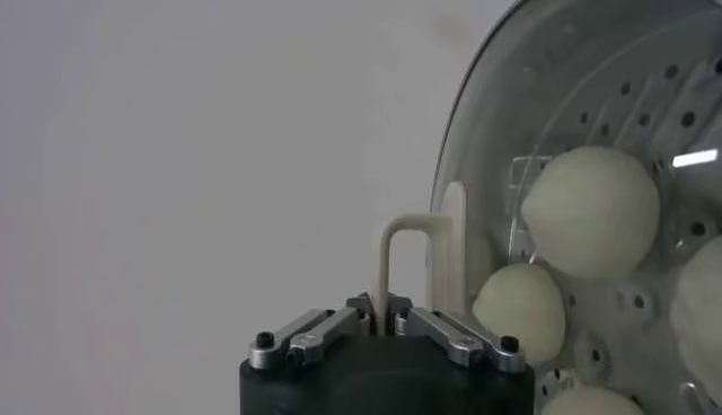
Tell me the distance between the spot at pixel (50, 271) and the spot at pixel (178, 254).
A) 25.3 cm B) 15.5 cm
B
Tell me the distance between the spot at pixel (260, 74) and the spot at pixel (362, 85).
A) 14.0 cm B) 6.9 cm
A
Tell me the distance between the spot at pixel (355, 71) and the spot at pixel (130, 385).
A) 10.3 cm B) 4.7 cm C) 22.6 cm D) 49.7 cm
D
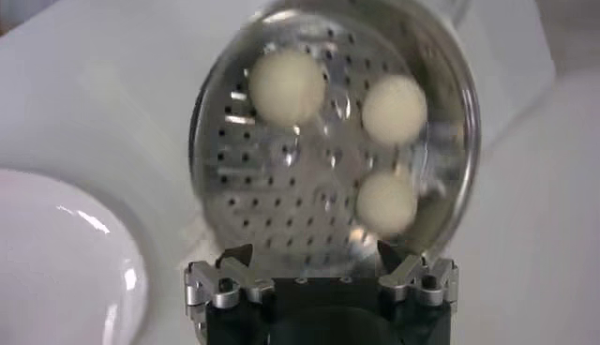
Tell me the distance between the spot at pixel (431, 75) and the spot at pixel (22, 64).
A) 75.1 cm B) 46.7 cm
B
Tell me the distance between the spot at pixel (346, 258) and the spot at pixel (163, 45).
A) 66.0 cm B) 35.6 cm C) 122.3 cm
B
Tell me the distance between the spot at pixel (92, 292) and the spot at pixel (557, 158).
A) 48.4 cm B) 89.7 cm
B
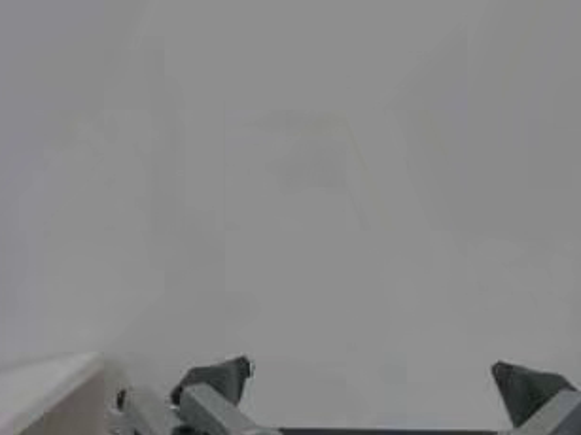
Tell me the distance between the spot at pixel (197, 263) and the spot at pixel (341, 121).
A) 89.3 cm B) 45.6 cm C) 23.2 cm
C
Tell me the distance between the spot at pixel (451, 78) and the spot at pixel (460, 97).
A) 2.3 cm B) 3.4 cm
A
Tell me the distance between the spot at pixel (277, 331) and the spot at pixel (260, 384).
A) 3.6 cm B) 6.8 cm C) 12.9 cm
B
